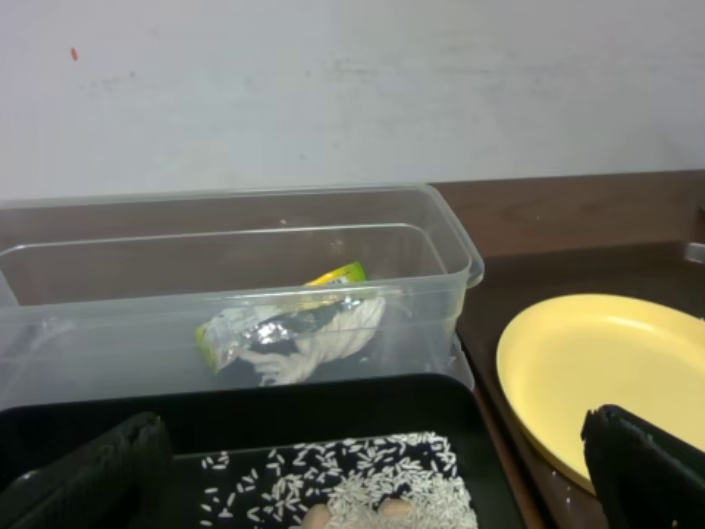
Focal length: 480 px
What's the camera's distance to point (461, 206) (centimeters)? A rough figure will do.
56 centimeters
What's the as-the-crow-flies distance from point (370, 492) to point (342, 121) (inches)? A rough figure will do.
17 inches
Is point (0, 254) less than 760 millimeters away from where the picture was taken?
yes
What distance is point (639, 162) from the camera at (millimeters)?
642 millimeters
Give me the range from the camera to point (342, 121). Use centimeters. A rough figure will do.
56 centimeters
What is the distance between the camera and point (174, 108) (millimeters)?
534 millimeters
